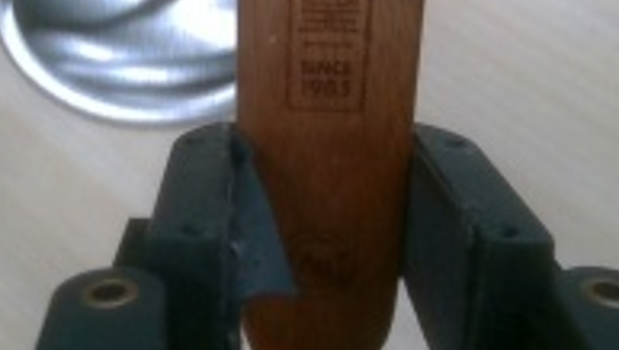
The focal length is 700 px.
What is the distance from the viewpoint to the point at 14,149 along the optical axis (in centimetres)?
25.8

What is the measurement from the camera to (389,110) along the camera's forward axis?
0.315 ft

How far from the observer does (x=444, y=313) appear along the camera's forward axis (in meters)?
0.086

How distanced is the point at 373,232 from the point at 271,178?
0.054 ft

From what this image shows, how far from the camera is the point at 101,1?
276 millimetres

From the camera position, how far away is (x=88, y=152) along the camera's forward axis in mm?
259

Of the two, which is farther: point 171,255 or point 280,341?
point 280,341

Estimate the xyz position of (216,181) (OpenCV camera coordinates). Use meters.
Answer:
(-0.012, 0.001, 0.085)

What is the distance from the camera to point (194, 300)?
0.075 meters

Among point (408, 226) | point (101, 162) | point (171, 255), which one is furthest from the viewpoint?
point (101, 162)

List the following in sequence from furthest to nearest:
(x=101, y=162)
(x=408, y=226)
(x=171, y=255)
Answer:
(x=101, y=162) → (x=408, y=226) → (x=171, y=255)

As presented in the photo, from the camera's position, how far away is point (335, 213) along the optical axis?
0.329 ft

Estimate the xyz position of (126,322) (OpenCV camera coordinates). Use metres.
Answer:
(-0.017, 0.014, 0.065)

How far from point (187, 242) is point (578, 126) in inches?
9.36

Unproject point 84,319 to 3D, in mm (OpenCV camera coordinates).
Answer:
(-21, 13, 65)

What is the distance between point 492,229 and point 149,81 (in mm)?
212

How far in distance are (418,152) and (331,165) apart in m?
0.012

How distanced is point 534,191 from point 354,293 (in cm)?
18.0

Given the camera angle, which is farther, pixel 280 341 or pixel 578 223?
pixel 578 223

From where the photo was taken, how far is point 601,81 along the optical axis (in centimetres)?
28.8

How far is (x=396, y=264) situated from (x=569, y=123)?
0.651 feet

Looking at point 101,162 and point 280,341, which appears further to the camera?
point 101,162

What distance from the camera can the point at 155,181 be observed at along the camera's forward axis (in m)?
0.257
